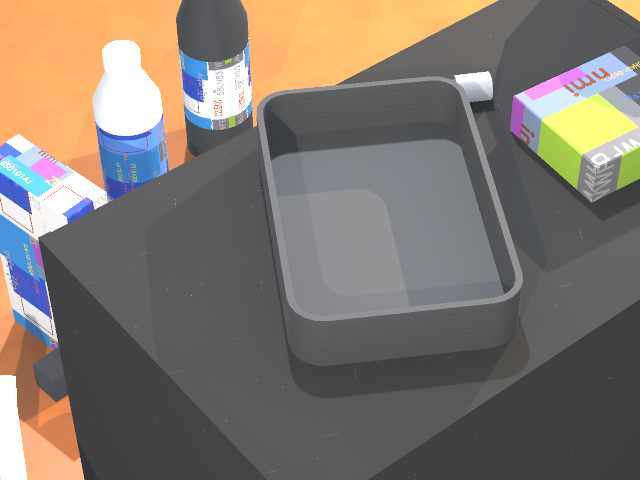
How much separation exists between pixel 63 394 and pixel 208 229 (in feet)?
1.064

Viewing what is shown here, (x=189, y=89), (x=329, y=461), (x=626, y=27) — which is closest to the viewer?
(x=329, y=461)

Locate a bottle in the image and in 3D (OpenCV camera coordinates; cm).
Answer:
[128,121], at (-15.4, -9.5, 127.9)

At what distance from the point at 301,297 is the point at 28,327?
42.3 centimetres

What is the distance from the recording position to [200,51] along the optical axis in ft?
4.325

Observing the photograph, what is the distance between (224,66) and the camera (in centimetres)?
133.0

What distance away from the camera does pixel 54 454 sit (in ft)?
3.881

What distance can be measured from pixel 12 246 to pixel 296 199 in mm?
322

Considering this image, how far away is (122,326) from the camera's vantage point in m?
0.895

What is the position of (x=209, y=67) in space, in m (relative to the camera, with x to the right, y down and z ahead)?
(-0.092, -0.144, 1.329)

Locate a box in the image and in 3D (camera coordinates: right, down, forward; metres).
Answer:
(586, 123), at (0.163, -0.071, 0.969)

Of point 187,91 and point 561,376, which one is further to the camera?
point 187,91

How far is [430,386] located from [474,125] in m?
0.179

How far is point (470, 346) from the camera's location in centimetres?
87.8

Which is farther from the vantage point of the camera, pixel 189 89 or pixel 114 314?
pixel 189 89

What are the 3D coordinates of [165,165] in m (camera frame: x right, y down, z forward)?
(-0.130, -0.063, 1.341)

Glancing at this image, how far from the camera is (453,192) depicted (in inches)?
38.01

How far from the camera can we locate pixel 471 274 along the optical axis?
91.7cm

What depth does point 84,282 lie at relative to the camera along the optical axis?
0.919 metres
